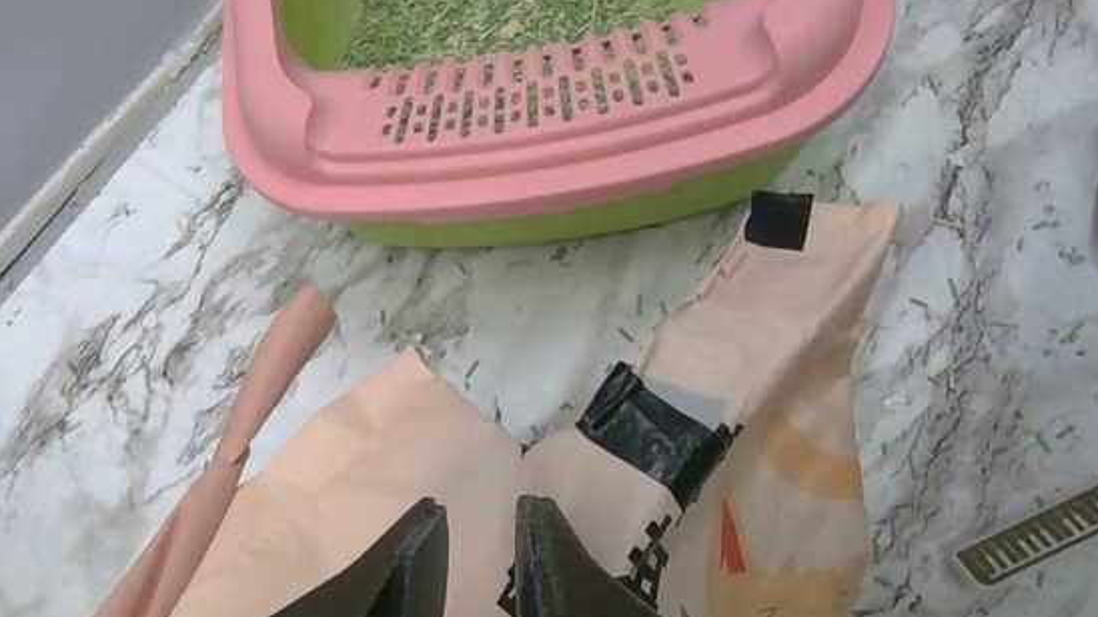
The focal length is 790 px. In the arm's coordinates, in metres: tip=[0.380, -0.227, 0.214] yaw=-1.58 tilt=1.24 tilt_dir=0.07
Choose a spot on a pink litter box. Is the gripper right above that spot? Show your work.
Pink litter box: pixel (656, 121)
Spot straight below the gripper: (513, 545)
Offset right in the picture ≈ 0.039 m
Offset up in the picture ≈ 0.166 m
Picture right, in the arm's axes = (cos(yaw), sin(yaw)) = (cos(-1.58), sin(-1.58)) = (-0.009, -1.000)
Picture up, in the arm's axes = (-sin(yaw), cos(yaw)) = (1.000, -0.009)
Move = offset right × picture right + offset up × picture up = 0.039 × (-0.009, -1.000) + 0.166 × (1.000, -0.009) = (0.166, -0.040) m
New position = tip + move = (0.380, -0.227) + (0.166, -0.040) = (0.546, -0.267) m
Distance to move = √(0.166² + (-0.040)²) = 0.171 m
Lined up (within 0.02 m)? 0.171 ≥ 0.02, so no
